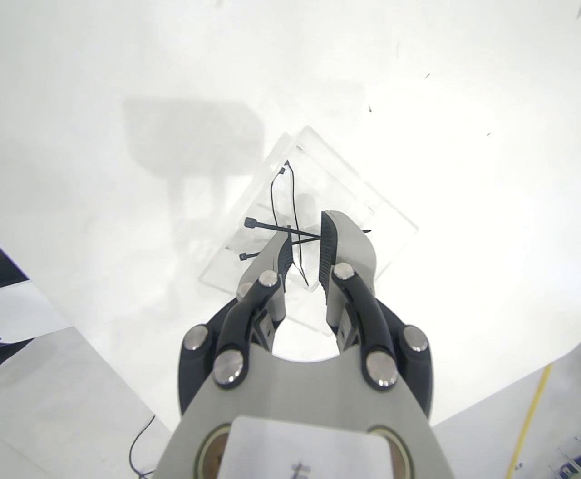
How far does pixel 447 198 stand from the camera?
0.579 feet

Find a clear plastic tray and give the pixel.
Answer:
(385, 219)

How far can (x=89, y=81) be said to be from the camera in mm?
100

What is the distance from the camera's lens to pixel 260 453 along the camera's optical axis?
0.137ft

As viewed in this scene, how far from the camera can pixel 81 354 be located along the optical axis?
2.708ft

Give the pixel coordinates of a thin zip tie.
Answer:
(282, 171)

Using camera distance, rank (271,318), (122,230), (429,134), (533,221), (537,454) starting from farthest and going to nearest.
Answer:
1. (537,454)
2. (533,221)
3. (429,134)
4. (122,230)
5. (271,318)

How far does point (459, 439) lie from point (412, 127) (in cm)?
315.2

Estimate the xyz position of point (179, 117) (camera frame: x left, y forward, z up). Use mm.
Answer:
(72, 113, 60)

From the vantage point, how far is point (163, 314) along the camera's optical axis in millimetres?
147

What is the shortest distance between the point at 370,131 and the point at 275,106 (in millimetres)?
66

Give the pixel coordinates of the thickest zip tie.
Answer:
(250, 223)

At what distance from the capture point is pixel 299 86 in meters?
0.123

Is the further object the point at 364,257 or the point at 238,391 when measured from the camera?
the point at 364,257

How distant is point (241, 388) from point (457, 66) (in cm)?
21.6

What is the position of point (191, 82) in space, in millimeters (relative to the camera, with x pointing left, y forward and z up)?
(63, 110, 77)

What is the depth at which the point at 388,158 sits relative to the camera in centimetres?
15.1

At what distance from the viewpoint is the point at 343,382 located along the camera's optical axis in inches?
2.15

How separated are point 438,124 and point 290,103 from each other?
11.3 centimetres

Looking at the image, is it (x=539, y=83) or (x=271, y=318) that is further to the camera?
(x=539, y=83)
